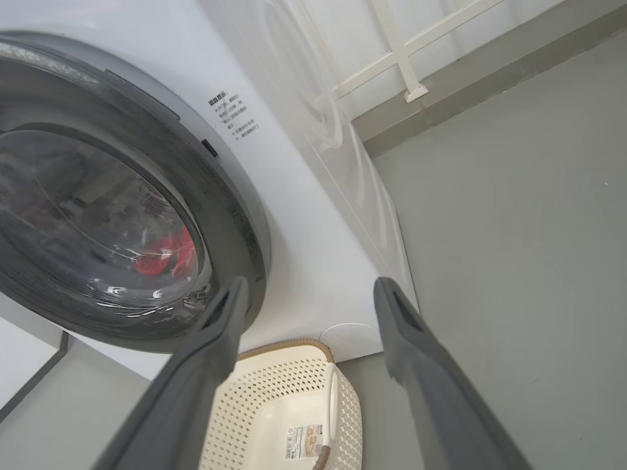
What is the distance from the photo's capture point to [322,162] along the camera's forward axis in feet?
1.34

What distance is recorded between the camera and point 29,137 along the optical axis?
1.170 ft

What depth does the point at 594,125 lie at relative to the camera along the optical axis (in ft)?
2.38

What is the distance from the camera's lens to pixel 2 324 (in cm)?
128.0

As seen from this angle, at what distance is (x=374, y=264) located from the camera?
1.462ft

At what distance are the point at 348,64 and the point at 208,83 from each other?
40.15 inches

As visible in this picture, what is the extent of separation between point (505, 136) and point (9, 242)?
3.524 feet

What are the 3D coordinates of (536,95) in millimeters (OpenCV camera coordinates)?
(621, -388, 931)

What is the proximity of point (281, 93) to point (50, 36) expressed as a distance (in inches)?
8.70

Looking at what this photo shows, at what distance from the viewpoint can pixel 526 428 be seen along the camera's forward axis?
39.9 centimetres

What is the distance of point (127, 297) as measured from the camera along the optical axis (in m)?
0.52

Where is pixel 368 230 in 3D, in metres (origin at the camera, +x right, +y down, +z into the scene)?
(0.081, -0.006, 0.485)

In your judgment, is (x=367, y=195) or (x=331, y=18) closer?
(x=367, y=195)

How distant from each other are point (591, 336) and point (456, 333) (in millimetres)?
183

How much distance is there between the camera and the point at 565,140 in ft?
2.44

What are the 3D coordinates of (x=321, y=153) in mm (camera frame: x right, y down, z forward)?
(9, -102, 419)

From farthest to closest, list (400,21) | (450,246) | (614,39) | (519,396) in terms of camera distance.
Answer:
(400,21)
(614,39)
(450,246)
(519,396)

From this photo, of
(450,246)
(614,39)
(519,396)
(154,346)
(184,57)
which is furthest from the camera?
(614,39)

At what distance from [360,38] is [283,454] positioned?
123.8 cm

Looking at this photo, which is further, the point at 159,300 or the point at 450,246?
the point at 450,246

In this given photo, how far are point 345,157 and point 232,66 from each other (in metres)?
0.28

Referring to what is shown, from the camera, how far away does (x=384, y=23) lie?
106.5cm

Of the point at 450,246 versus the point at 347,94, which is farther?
the point at 347,94
